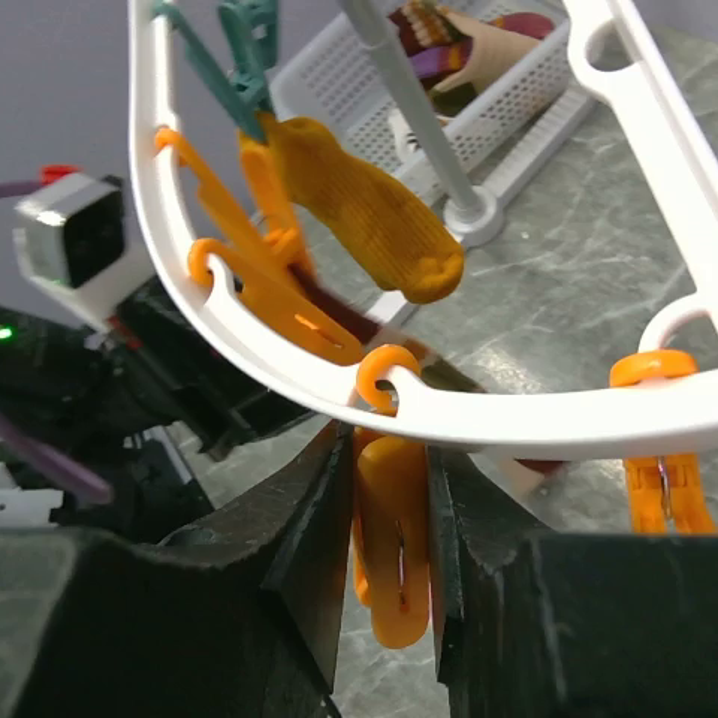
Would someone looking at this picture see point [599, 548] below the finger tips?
yes
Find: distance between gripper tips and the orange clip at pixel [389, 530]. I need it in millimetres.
29 millimeters
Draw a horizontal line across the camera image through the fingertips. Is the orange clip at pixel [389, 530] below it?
yes
